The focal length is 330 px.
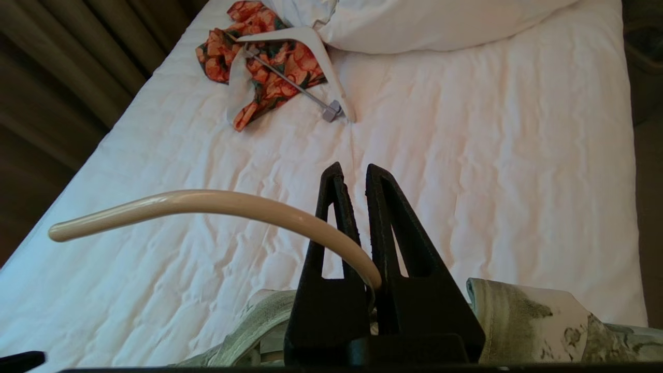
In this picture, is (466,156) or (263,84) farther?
(263,84)

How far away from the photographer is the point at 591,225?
523mm

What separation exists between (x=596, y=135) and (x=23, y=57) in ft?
5.989

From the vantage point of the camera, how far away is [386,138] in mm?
705

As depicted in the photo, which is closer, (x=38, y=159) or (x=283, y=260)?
(x=283, y=260)

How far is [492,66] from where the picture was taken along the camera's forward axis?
75.0 centimetres

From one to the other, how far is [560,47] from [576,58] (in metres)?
0.044

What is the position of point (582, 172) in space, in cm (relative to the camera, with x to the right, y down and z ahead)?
(43.5, -2.7, 57.9)

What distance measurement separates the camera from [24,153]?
1.311 meters

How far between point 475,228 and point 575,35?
557 mm

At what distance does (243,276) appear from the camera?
0.615 metres

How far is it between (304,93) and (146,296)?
0.557 metres

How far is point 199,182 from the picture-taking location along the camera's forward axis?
2.458 ft

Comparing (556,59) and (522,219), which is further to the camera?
(556,59)

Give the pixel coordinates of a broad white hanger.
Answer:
[305,38]

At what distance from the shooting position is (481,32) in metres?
0.763

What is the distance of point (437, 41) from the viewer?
0.776 metres

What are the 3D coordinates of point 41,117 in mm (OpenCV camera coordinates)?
(-1193, -286, 1337)
